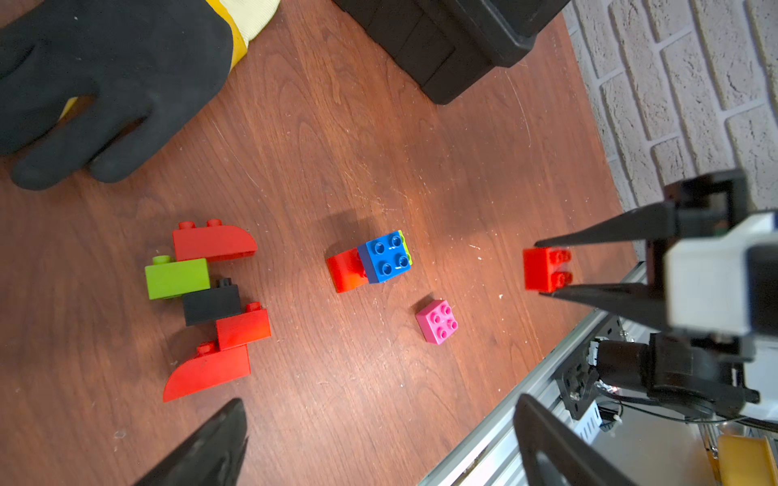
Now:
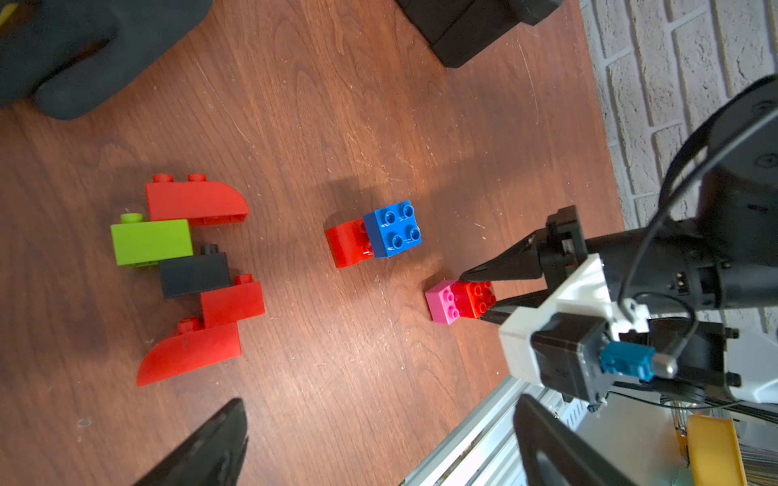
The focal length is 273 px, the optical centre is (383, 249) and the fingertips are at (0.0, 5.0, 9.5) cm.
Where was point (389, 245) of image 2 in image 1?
[379, 273]
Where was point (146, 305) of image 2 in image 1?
[172, 332]
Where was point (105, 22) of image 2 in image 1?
[144, 103]
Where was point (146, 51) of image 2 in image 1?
[175, 121]
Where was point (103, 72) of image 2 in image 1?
[141, 142]
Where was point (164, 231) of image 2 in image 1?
[187, 269]
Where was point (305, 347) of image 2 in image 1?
[309, 366]
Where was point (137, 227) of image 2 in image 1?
[166, 267]
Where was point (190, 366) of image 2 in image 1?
[207, 384]
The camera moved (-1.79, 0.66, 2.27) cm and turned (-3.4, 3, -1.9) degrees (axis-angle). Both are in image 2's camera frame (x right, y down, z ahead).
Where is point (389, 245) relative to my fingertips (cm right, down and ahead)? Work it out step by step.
In image 1: (379, 273)
Lens distortion: small
Without the rotation = (379, 273) rotated by (3.4, -3, 1.9) degrees = (364, 256)
Disparity in x = 364 - 389 = -25 px
Pixels from centre = 364 - 383 = -19 px
Depth = (focal length * move right - pixels from centre * move ahead) / disparity = (273 * (-1.79) - (-19) * 2.27) / (-25) = (-488.67 - (-43.13)) / (-25) = -445.54 / (-25) = 17.8 cm
Right of the camera = (x - centre x) * depth / focal length = (389 - 383) * 17.8 / 273 = 0.4 cm
Down from the camera = (y - centre y) * depth / focal length = (245 - 249) * 17.8 / 273 = -0.3 cm
From the fingertips = (right, down, depth) - fingertips = (0.4, -0.3, 17.8) - (0.0, 5.0, 9.5) = (0.4, -5.3, 8.3) cm
Between the fingers? no
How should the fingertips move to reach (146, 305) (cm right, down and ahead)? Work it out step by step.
In image 1: (172, 332)
Lens distortion: small
Without the rotation = (172, 332) rotated by (3.4, -3, 1.9) degrees = (149, 310)
Disparity in y = 310 - 305 = 5 px, too small to triangulate
Depth ~ 16.2 cm
Right of the camera ~ -14.1 cm
Down from the camera ~ 3.1 cm
From the fingertips = (right, down, depth) - fingertips = (-14.1, 3.1, 16.2) - (0.0, 5.0, 9.5) = (-14.1, -1.9, 6.7) cm
Between the fingers? no
